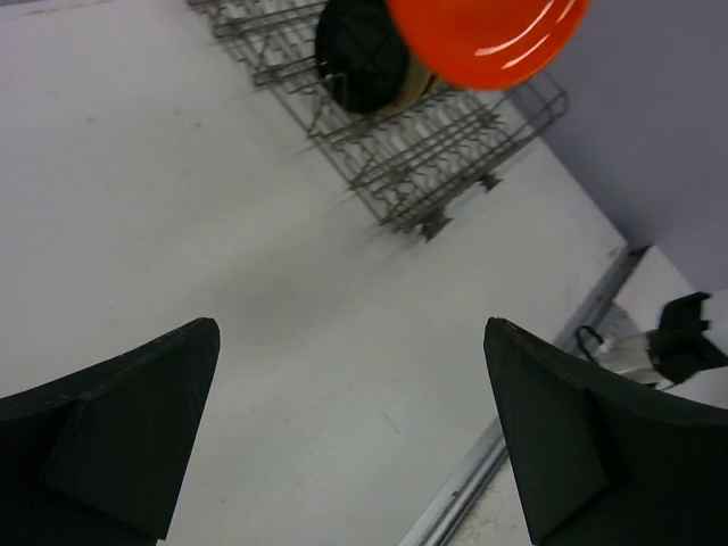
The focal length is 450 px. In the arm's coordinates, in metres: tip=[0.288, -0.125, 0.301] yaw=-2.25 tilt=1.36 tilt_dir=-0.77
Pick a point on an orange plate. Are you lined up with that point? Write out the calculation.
Orange plate: at (489, 39)
Going straight down, the gripper lands at: (228, 433)
Error right in the picture ~ 0.079 m
Error up in the picture ~ 0.179 m
Picture right, in the arm's axes = (cos(yaw), sin(yaw)) = (cos(-2.25), sin(-2.25)) = (-0.628, -0.778)
Picture up, in the arm's axes = (-sin(yaw), cos(yaw)) = (0.778, -0.628)
Move = error right * picture right + error up * picture up = 0.079 * (-0.628, -0.778) + 0.179 * (0.778, -0.628) = (0.090, -0.174) m
Goal = tip + move = (0.288, -0.125) + (0.090, -0.174) = (0.378, -0.299) m
Length of the move = sqrt(0.090**2 + (-0.174)**2) = 0.196 m
Lined up (within 0.02 m)? 0.196 >= 0.02, so no
